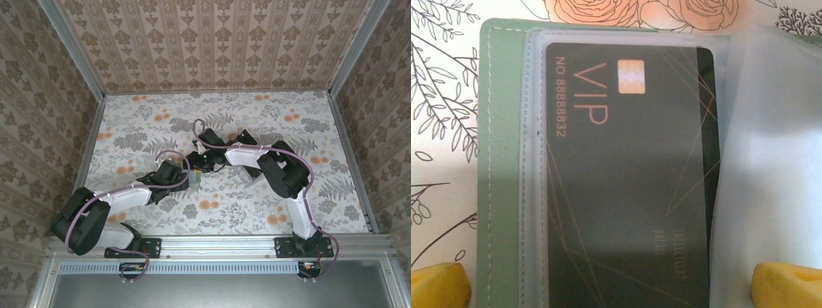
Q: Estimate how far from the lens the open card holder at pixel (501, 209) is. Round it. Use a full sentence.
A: The estimated depth of the open card holder at pixel (501, 209) from the camera is 9 cm.
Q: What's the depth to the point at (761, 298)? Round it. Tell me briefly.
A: The depth of the point at (761, 298) is 9 cm.
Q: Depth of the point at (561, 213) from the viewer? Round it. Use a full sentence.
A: The point at (561, 213) has a depth from the camera of 9 cm.
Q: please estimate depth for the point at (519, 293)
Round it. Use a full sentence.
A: The point at (519, 293) lies at roughly 9 cm from the camera.
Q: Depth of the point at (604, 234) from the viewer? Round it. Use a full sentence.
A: From where the picture was taken, the point at (604, 234) is about 9 cm away.
